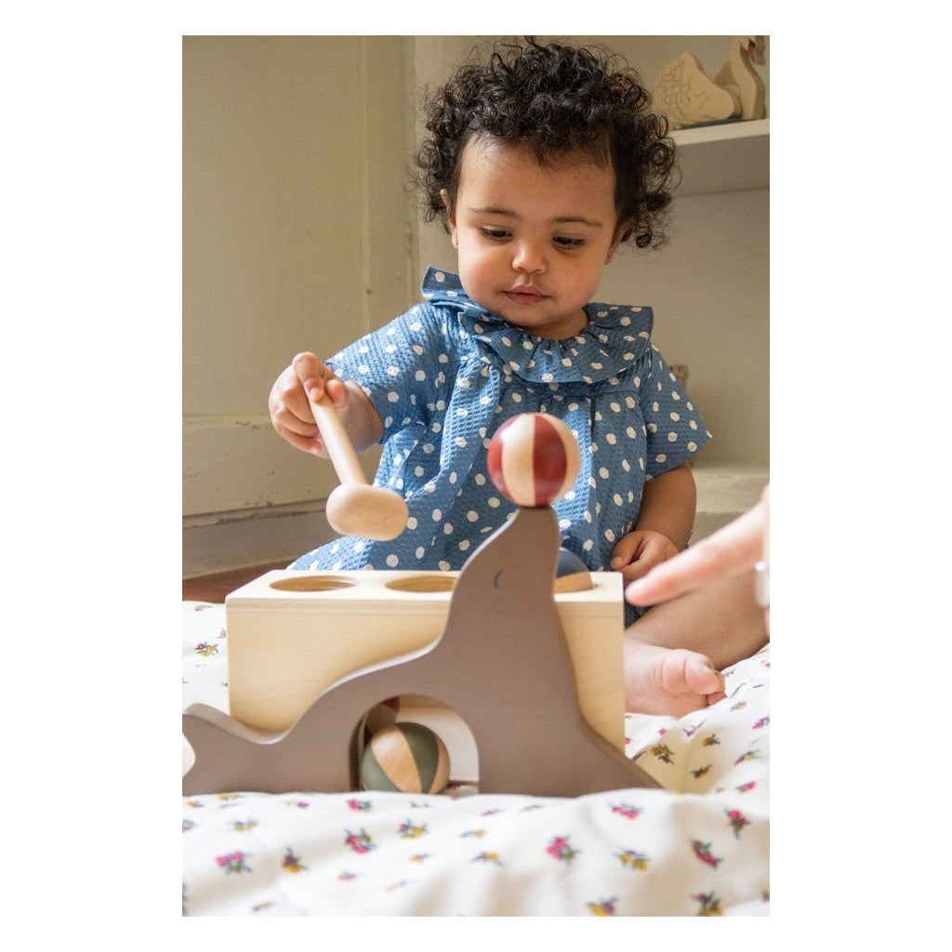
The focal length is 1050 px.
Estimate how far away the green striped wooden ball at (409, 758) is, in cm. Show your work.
Endpoints: (360, 760), (449, 760)
Actual size ≈ 4.1 cm
Apparent size = 449 - 360 = 89 px
Distance from the camera = focal length * actual size / apparent size = 1050 * 4.1 / 89 = 48.4 cm
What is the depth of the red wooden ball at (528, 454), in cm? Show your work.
Endpoints: (533, 413), (533, 508)
Actual size ≈ 3.8 cm
Apparent size = 508 - 413 = 95 px
Distance from the camera = focal length * actual size / apparent size = 1050 * 3.8 / 95 = 42.0 cm
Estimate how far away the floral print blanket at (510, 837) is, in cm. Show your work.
Endpoints: (181, 800), (769, 800)
Actual size ≈ 22.5 cm
Apparent size = 769 - 181 = 588 px
Distance from the camera = focal length * actual size / apparent size = 1050 * 22.5 / 588 = 40.2 cm
